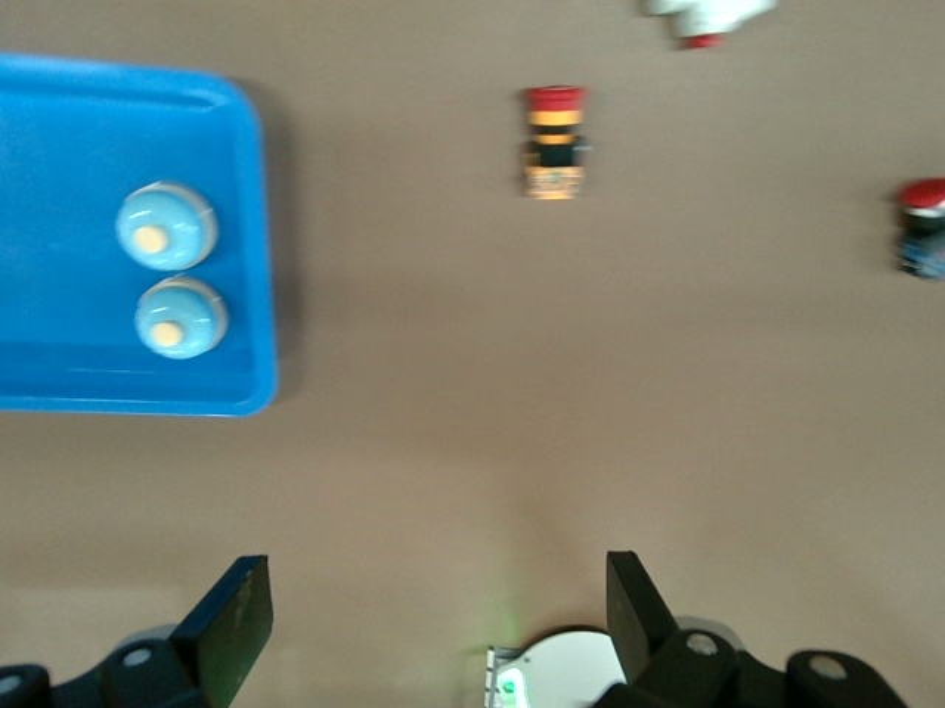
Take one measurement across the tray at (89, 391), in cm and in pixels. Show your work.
True size ≈ 26.8 cm
Edge pixels: (138, 67), (138, 413)
Size in pixels = 413 − 67 = 346 px
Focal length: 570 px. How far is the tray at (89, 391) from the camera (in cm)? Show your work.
Distance from the camera = focal length × true size ÷ size in pixels = 570 × 26.8 ÷ 346 = 44.2 cm
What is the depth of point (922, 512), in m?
0.63
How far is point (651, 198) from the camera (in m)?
0.46
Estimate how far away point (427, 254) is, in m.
0.47
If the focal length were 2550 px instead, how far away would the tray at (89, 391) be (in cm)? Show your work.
Distance from the camera = focal length × true size ÷ size in pixels = 2550 × 26.8 ÷ 346 = 197.5 cm
